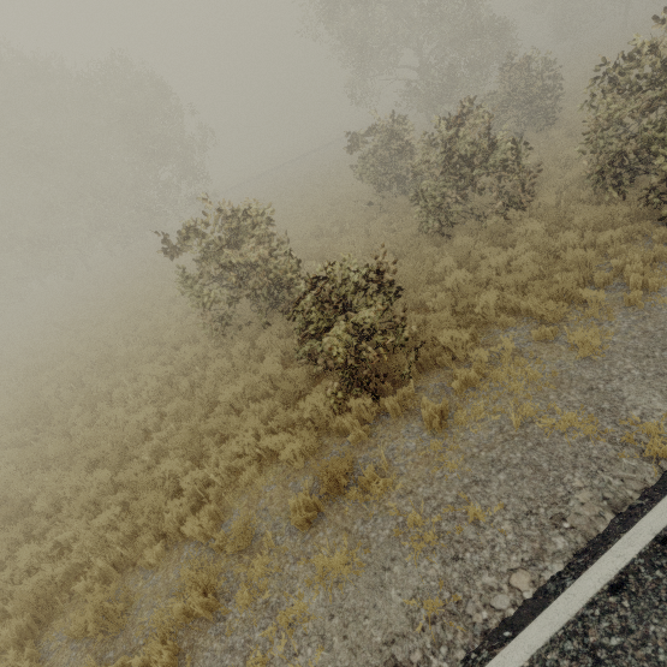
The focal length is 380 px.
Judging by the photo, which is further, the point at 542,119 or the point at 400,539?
the point at 542,119

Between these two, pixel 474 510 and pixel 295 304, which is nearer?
pixel 474 510

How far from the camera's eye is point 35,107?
2269cm

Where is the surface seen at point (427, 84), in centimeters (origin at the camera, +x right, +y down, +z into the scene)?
(583, -1566, 2467)

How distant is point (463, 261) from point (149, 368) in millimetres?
9113

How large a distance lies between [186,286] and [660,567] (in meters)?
9.53

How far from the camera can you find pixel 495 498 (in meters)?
4.80

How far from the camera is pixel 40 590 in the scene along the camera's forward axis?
5563 mm

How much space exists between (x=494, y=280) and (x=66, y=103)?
93.3 feet

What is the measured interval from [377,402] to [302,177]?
1109 inches

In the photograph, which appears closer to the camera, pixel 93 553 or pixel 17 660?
pixel 17 660

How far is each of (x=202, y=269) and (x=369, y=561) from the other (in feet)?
24.1

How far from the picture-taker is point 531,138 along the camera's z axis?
16424 millimetres

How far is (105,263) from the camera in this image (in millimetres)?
31203

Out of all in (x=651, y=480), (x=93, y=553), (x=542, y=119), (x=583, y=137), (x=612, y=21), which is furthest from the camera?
(x=612, y=21)

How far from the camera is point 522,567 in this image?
408cm

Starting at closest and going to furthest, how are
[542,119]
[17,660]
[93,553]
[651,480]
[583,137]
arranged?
[651,480], [17,660], [93,553], [583,137], [542,119]

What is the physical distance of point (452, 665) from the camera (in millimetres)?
3581

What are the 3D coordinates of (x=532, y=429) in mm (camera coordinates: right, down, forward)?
(2735, 1330, 5431)

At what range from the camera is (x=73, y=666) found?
4717 mm

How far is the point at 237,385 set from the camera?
323 inches

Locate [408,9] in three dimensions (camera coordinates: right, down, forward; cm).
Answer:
(484, -2141, 2583)
